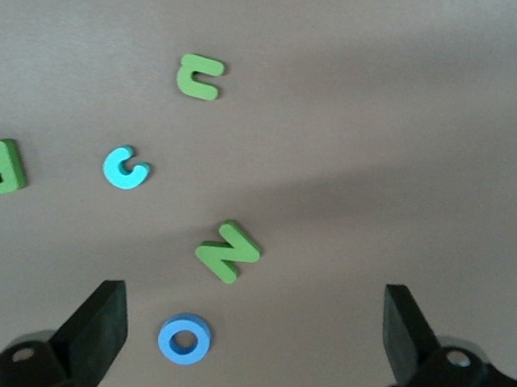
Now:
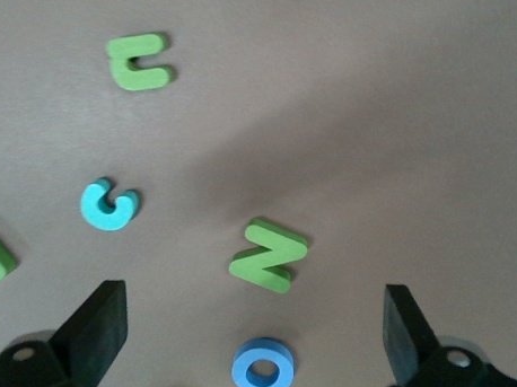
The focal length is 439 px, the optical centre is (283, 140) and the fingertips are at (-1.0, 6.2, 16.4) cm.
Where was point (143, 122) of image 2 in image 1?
[181, 118]
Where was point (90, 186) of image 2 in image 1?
[119, 149]
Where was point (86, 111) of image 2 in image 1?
[141, 92]
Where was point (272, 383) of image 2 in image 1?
[187, 352]
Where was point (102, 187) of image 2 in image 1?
[128, 153]
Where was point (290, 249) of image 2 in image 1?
[247, 252]
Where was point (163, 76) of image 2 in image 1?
[213, 93]
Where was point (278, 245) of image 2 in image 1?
[240, 246]
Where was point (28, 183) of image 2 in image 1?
[69, 126]
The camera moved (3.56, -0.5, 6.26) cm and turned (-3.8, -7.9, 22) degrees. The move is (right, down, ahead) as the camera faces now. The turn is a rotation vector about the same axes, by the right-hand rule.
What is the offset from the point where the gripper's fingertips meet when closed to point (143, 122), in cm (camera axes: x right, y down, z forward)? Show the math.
Match in image 1: (181, 118)
Lens distortion: small
Without the rotation = (181, 118) rotated by (3.8, 7.9, -22) degrees = (235, 118)
Disparity in x = 235 − 143 = 92 px
Pixels from centre = 235 − 283 = -48 px
Depth = (focal length × move right − pixels from centre × move ahead) ÷ disparity = (439 × 3.56 − (-48) × 6.26) ÷ 92 = (1562.84 − (-300.48)) ÷ 92 = 1863.32 ÷ 92 = 20.3 cm
Right of the camera = (x − centre x) × depth ÷ focal length = (143 − 283) × 20.3 ÷ 439 = -6.5 cm
Down from the camera = (y − centre y) × depth ÷ focal length = (122 − 140) × 20.3 ÷ 439 = -0.8 cm
Offset = (right, down, depth) − fingertips = (-6.5, -0.8, 20.3) − (-1.0, 6.2, 16.4) = (-5.5, -7.0, 3.9) cm
If I closed now, would that point be between the fingertips? no
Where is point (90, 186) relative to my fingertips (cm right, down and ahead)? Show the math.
Match in image 1: (119, 149)
Lens distortion: small
Without the rotation = (119, 149) rotated by (3.8, 7.9, -22) degrees = (193, 168)
Disparity in x = 193 − 90 = 103 px
Pixels from centre = 193 − 283 = -90 px
Depth = (focal length × move right − pixels from centre × move ahead) ÷ disparity = (439 × 3.56 − (-90) × 6.26) ÷ 103 = (1562.84 − (-563.4)) ÷ 103 = 2126.24 ÷ 103 = 20.6 cm
Right of the camera = (x − centre x) × depth ÷ focal length = (90 − 283) × 20.6 ÷ 439 = -9.1 cm
Down from the camera = (y − centre y) × depth ÷ focal length = (186 − 140) × 20.6 ÷ 439 = 2.2 cm
Offset = (right, down, depth) − fingertips = (-9.1, 2.2, 20.6) − (-1.0, 6.2, 16.4) = (-8.1, -4.0, 4.2) cm
If I closed now, would that point be between the fingertips? no
